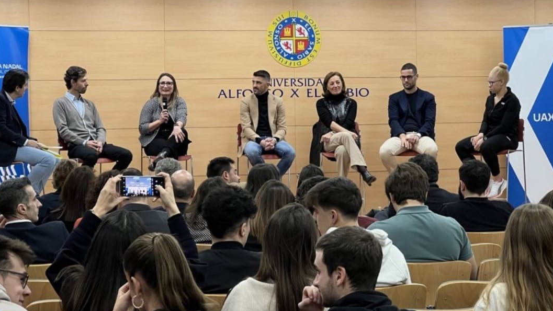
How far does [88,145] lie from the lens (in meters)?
8.15

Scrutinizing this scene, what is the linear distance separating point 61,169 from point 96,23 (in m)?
3.93

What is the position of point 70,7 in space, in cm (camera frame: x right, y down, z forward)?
(-238, -172, 935)

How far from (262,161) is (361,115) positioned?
5.85 feet

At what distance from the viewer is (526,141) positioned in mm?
9380

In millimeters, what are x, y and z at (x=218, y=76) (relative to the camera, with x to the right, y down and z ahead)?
(-689, -937, 9573)

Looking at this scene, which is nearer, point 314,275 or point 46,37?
point 314,275

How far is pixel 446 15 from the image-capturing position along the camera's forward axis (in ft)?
32.6

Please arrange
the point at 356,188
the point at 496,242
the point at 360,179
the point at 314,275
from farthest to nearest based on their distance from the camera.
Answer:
the point at 360,179 → the point at 496,242 → the point at 356,188 → the point at 314,275

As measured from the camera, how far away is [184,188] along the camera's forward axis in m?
5.10

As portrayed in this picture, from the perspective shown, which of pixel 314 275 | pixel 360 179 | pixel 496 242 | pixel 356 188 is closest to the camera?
pixel 314 275

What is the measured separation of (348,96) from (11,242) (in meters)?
7.32

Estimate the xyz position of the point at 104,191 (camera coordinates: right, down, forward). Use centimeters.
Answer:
(-73, 15, 340)

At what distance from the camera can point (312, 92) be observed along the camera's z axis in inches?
381

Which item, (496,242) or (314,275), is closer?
(314,275)

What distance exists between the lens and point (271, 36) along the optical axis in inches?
380

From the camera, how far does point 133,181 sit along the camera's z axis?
355 centimetres

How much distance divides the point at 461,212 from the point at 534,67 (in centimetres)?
484

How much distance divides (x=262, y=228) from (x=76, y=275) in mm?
1510

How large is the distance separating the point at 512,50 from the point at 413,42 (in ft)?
3.84

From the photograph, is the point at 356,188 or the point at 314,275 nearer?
the point at 314,275

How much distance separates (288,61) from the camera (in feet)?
31.7

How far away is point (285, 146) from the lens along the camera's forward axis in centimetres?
868
